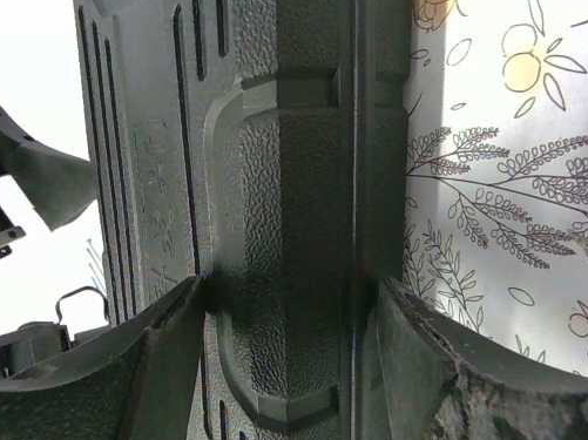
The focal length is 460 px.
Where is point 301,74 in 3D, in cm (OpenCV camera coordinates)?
(0.2, -3.6, 11.4)

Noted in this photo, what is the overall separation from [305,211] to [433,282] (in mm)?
63

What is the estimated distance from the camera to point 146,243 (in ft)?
0.610

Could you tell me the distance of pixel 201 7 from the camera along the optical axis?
0.417 feet

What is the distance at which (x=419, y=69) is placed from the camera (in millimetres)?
149

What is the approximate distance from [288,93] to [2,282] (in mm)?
843

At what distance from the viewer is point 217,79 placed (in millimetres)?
124

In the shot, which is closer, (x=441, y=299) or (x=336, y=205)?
(x=336, y=205)

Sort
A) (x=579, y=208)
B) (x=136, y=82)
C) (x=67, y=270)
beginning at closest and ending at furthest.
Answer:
1. (x=579, y=208)
2. (x=136, y=82)
3. (x=67, y=270)

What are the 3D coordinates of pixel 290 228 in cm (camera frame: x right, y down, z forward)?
(-0.1, 0.2, 11.7)

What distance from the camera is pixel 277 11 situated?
106 mm

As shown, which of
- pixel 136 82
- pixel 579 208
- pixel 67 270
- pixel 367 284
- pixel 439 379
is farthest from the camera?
pixel 67 270

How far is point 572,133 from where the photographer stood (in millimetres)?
112

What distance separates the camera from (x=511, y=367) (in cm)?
7.3

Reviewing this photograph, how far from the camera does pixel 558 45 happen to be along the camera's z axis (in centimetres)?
11.2

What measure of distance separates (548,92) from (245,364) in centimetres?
11.0

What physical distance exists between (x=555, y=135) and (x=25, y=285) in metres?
0.883

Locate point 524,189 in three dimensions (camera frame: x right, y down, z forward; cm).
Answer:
(6.3, -0.8, 12.5)

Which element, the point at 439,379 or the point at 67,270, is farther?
the point at 67,270

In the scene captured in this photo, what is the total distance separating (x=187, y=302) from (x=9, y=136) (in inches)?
10.50

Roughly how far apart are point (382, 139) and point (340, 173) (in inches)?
0.96

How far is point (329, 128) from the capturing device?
119mm

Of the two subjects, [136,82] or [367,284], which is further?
[136,82]
